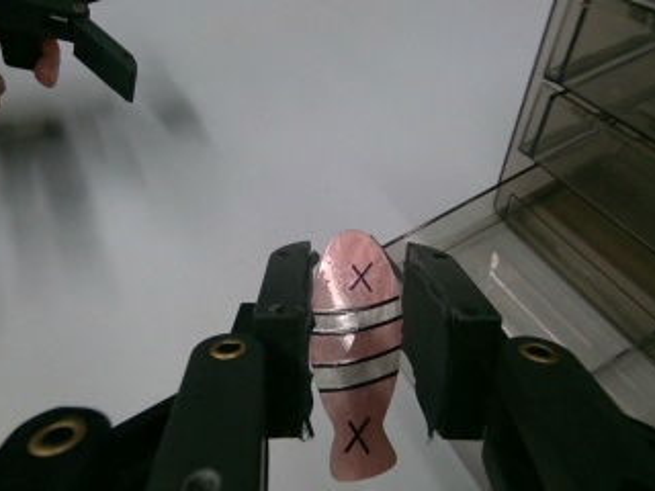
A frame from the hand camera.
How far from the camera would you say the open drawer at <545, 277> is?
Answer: Maybe 189 millimeters.
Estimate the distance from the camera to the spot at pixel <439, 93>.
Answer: It's roughly 273 millimeters from the lens.
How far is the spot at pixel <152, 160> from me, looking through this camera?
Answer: Its depth is about 263 millimeters.
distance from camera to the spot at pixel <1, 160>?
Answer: I'd estimate 278 millimeters.
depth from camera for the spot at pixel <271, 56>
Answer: Around 322 millimeters.
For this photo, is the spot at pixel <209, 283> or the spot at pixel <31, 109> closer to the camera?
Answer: The spot at pixel <209, 283> is nearer.
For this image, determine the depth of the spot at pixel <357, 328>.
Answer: The depth is 98 millimeters.
